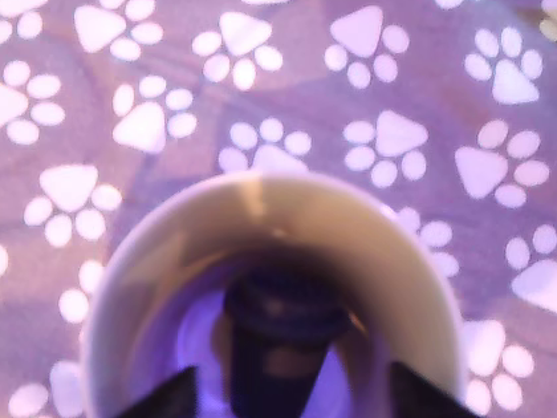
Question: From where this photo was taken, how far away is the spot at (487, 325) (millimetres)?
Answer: Roughly 213 millimetres.

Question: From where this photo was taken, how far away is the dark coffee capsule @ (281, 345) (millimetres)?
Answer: Roughly 164 millimetres.

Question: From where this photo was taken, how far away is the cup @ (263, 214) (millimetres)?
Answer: Roughly 161 millimetres.

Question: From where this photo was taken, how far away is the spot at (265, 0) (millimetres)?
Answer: Roughly 249 millimetres.

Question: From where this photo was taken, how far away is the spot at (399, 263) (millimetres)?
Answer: Roughly 149 millimetres.

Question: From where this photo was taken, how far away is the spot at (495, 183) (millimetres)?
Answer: Roughly 231 millimetres.

